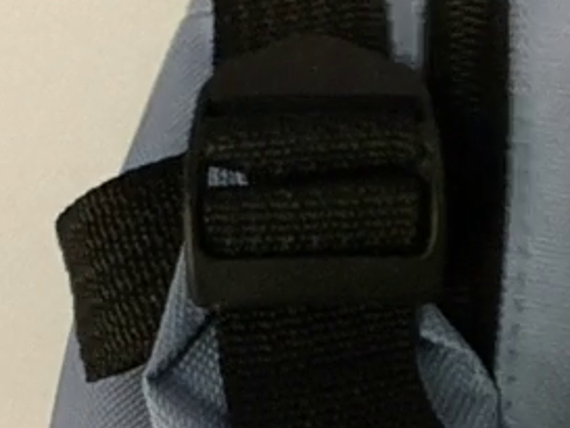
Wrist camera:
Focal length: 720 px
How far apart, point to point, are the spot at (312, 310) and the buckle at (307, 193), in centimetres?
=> ~1.9 centimetres
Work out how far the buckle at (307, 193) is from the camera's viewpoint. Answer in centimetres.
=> Around 11.3 centimetres.
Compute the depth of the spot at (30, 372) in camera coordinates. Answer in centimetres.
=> The depth is 19.7 centimetres.
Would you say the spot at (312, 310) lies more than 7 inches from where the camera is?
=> no
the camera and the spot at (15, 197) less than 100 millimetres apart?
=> no
